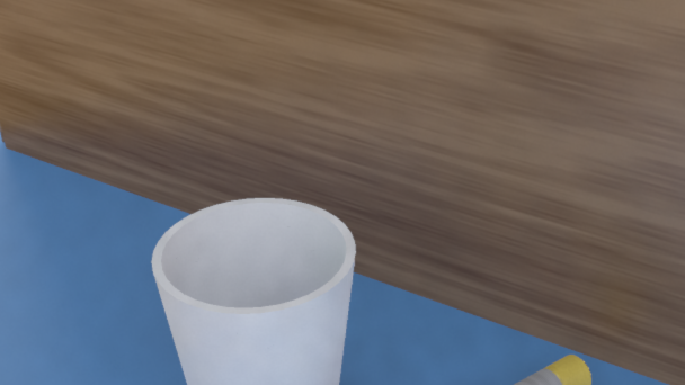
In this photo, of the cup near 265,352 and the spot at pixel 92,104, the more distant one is the spot at pixel 92,104.
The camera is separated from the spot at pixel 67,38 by 55 cm.
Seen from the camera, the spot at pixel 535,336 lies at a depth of 47 cm.
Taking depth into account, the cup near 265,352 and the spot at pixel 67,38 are 23 cm apart.
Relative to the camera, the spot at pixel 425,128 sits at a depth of 46 cm.
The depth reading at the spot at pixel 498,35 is 42 cm.
